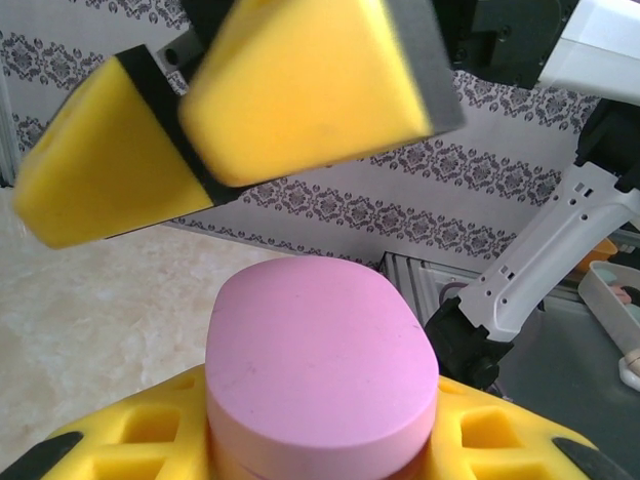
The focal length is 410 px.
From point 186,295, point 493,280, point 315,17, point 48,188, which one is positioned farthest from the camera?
point 186,295

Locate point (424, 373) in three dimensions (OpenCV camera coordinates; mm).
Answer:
(17, 22, 68)

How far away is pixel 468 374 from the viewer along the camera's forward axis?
17.37 inches

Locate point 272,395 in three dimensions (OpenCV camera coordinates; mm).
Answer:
(-7, 24, 61)

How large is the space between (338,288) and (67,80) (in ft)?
2.462

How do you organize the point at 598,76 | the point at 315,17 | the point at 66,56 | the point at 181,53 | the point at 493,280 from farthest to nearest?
the point at 66,56
the point at 493,280
the point at 598,76
the point at 181,53
the point at 315,17

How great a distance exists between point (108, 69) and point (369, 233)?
2.205ft

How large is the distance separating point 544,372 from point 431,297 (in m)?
0.204

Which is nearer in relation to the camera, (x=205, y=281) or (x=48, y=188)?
(x=48, y=188)

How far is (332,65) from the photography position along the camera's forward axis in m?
0.064

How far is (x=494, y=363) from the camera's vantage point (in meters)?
0.437

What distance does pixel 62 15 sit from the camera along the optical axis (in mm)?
596

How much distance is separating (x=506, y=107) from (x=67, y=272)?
27.65 inches

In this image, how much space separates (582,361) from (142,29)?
0.874m

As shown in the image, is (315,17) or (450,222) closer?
(315,17)

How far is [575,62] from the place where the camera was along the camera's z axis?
24.0cm

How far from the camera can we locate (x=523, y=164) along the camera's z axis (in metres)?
0.686

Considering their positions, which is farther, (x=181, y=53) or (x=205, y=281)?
(x=205, y=281)

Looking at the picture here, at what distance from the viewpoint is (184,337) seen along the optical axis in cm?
51.9

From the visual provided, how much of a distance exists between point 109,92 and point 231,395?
0.336 feet

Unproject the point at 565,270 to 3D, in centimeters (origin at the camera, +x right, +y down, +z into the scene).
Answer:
(24.2, 3.0, 39.8)

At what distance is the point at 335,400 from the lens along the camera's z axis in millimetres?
60

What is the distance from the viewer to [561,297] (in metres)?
0.811
